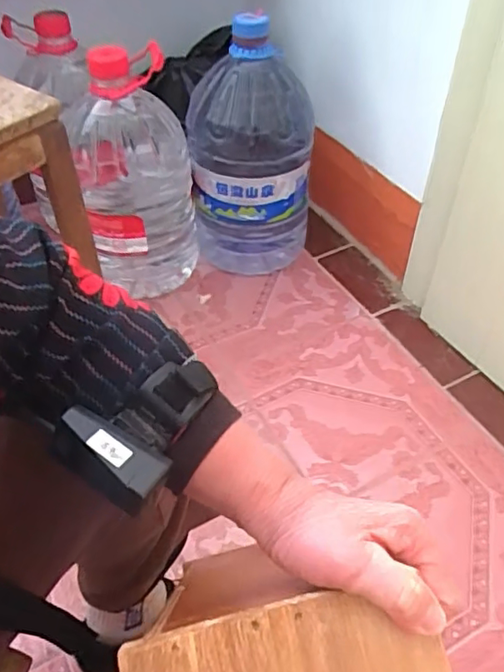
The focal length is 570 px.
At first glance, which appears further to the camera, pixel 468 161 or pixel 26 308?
pixel 468 161

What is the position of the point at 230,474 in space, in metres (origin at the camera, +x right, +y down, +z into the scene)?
(-0.012, 0.079, 0.330)

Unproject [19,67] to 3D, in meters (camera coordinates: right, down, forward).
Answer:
(-0.419, -0.486, 1.042)

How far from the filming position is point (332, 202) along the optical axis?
121.4 centimetres

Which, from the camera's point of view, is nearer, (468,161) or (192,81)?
(468,161)

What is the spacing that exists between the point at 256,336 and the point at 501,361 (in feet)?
1.40

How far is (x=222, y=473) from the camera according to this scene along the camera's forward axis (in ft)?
1.08

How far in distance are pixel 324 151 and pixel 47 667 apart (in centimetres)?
96.4

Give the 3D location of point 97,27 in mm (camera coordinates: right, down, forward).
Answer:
(-281, -564, 1053)

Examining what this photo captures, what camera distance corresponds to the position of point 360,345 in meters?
1.02

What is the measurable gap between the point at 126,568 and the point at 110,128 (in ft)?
2.39

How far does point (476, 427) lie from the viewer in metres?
0.91

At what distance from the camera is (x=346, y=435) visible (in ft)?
2.93

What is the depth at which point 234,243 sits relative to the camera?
43.43 inches

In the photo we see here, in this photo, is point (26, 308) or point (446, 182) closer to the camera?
point (26, 308)

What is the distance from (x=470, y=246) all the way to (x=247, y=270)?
42.3 cm

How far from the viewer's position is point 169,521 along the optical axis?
21.11 inches

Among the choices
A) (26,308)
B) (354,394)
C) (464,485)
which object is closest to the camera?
(26,308)

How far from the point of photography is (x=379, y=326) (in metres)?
1.06

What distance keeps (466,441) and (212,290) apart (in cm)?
55.1

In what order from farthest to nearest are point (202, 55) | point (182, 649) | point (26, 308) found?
point (202, 55) > point (26, 308) > point (182, 649)

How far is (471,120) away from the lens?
875mm

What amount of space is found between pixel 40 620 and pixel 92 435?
26.1 centimetres
